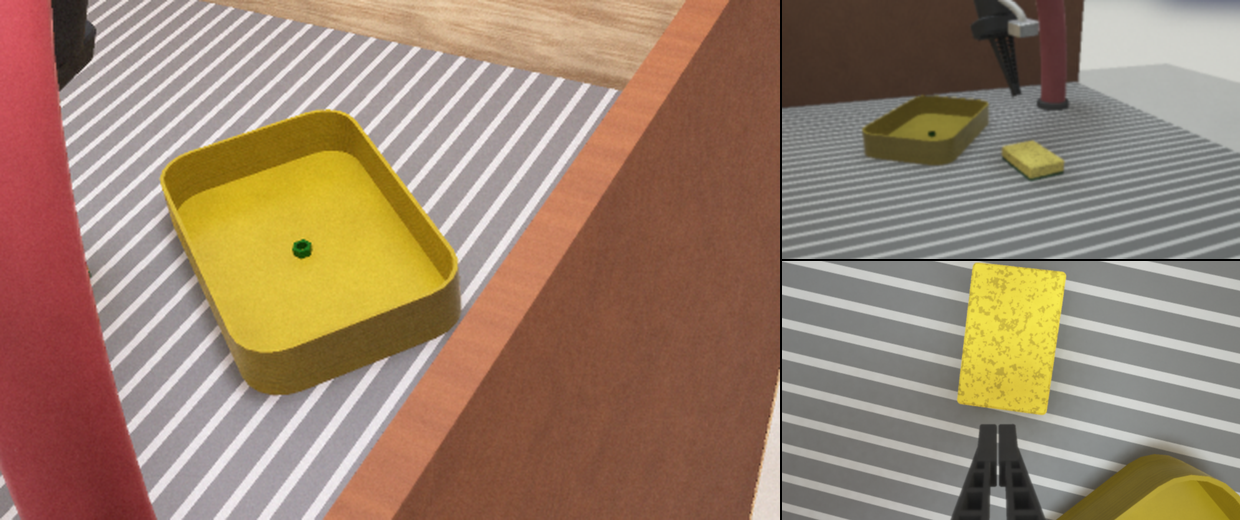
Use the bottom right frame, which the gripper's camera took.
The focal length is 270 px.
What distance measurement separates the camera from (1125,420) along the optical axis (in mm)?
243

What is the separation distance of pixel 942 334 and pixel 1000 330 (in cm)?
6.1

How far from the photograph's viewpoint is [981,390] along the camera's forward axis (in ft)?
0.71

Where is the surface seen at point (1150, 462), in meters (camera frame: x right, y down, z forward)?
(0.117, 0.060, 0.228)

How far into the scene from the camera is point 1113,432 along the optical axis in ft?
0.80

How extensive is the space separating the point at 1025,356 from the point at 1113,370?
0.275ft

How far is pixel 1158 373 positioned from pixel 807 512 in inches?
13.99

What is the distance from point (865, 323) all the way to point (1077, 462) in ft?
0.76

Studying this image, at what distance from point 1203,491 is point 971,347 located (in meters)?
0.24

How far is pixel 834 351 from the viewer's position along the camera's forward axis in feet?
0.80

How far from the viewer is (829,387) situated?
24.7 centimetres

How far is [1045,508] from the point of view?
24.9 cm

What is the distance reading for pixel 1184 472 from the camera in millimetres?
198

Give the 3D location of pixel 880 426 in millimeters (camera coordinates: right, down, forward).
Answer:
(-123, 34, 248)

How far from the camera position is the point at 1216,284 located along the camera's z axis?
235 mm

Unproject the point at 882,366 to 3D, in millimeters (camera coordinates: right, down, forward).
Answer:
(-120, -23, 245)

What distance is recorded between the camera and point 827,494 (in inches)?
9.95
